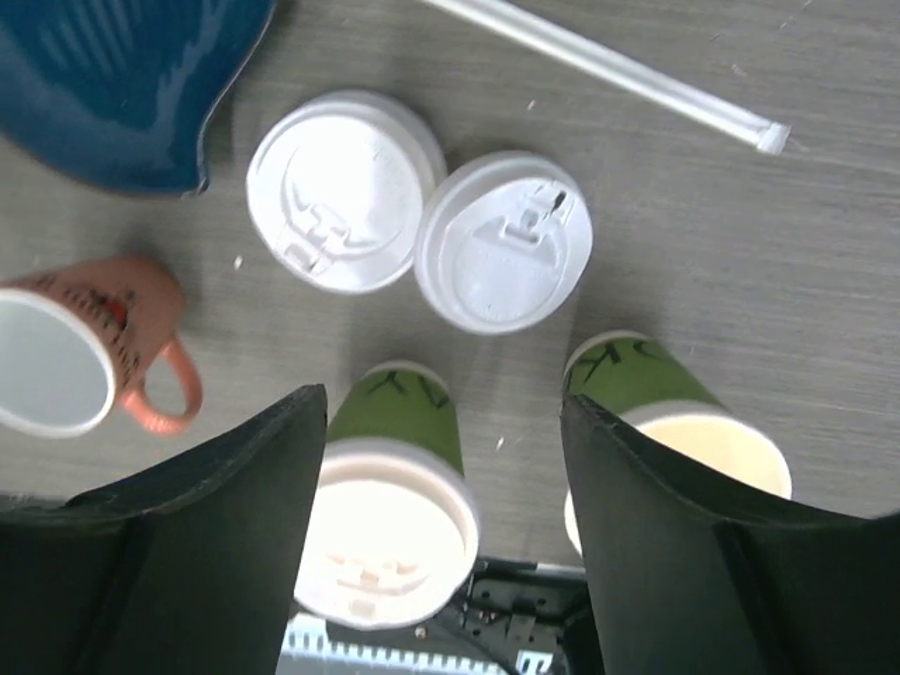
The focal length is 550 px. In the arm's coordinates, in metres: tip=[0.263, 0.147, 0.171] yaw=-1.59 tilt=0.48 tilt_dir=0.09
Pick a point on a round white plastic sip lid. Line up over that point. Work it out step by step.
Round white plastic sip lid: pixel (345, 175)
Spot straight below the gripper: (460, 278)
Error right in the picture ≈ -0.053 m
Error up in the picture ≈ 0.045 m
Picture right, in the arm's axes = (cos(yaw), sin(yaw)) = (cos(-1.59), sin(-1.59)) = (-0.019, -1.000)
Picture up, in the arm's axes = (-sin(yaw), cos(yaw)) = (1.000, -0.019)
Move = error right × picture right + error up × picture up = -0.053 × (-0.019, -1.000) + 0.045 × (1.000, -0.019) = (0.046, 0.052) m
Target = tip + move = (0.263, 0.147) + (0.046, 0.052) = (0.309, 0.199) m
Length of the move = √(0.046² + 0.052²) = 0.069 m
Already lined up (within 0.02 m)? 0.069 ≥ 0.02, so no
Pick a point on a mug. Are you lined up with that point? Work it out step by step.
Mug: pixel (86, 326)
Spot straight below the gripper: (460, 278)
Error right in the picture ≈ -0.150 m
Error up in the picture ≈ -0.009 m
Picture right, in the arm's axes = (cos(yaw), sin(yaw)) = (cos(-1.59), sin(-1.59)) = (-0.019, -1.000)
Picture up, in the arm's axes = (-sin(yaw), cos(yaw)) = (1.000, -0.019)
Move = error right × picture right + error up × picture up = -0.150 × (-0.019, -1.000) + (-0.009) × (1.000, -0.019) = (-0.006, 0.150) m
Target = tip + move = (0.263, 0.147) + (-0.006, 0.150) = (0.257, 0.297) m
Length of the move = √((-0.006)² + 0.150²) = 0.150 m
Lined up (within 0.02 m)? 0.150 ≥ 0.02, so no
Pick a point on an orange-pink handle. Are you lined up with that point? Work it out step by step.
Orange-pink handle: pixel (158, 422)
Spot straight below the gripper: (460, 278)
Error right in the picture ≈ -0.141 m
Error up in the picture ≈ -0.065 m
Picture right, in the arm's axes = (cos(yaw), sin(yaw)) = (cos(-1.59), sin(-1.59)) = (-0.019, -1.000)
Picture up, in the arm's axes = (-sin(yaw), cos(yaw)) = (1.000, -0.019)
Move = error right × picture right + error up × picture up = -0.141 × (-0.019, -1.000) + (-0.065) × (1.000, -0.019) = (-0.062, 0.142) m
Target = tip + move = (0.263, 0.147) + (-0.062, 0.142) = (0.201, 0.289) m
Length of the move = √((-0.062)² + 0.142²) = 0.155 m
Lined up (within 0.02 m)? 0.155 ≥ 0.02, so no
